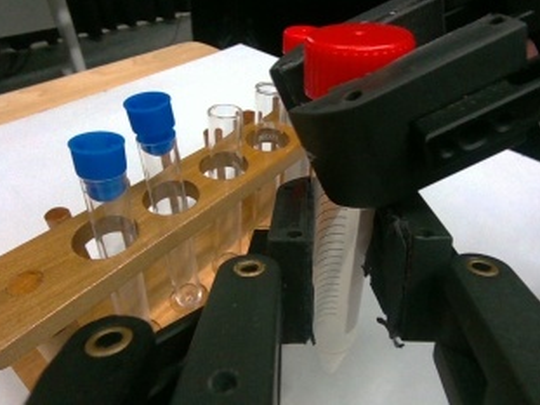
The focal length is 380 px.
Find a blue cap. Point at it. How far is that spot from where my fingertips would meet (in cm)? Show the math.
Where the fingertips would meet: at (339, 222), depth ≈ 11.4 cm
Blue cap: at (146, 105), depth ≈ 13.4 cm
Forward = object depth − fingertip depth = 13.4 − 11.4 = 2.0 cm
Right of the fingertips ≈ -6.7 cm
Down from the fingertips ≈ -4.0 cm
Distance = √(forward² + right² + down²) = √(2.0² + (-6.7)² + (-4.0)²) = 8.1 cm
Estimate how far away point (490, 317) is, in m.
0.06
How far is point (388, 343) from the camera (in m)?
0.21
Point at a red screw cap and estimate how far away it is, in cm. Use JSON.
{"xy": [351, 47], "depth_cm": 6.4}
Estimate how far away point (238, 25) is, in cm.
131.5
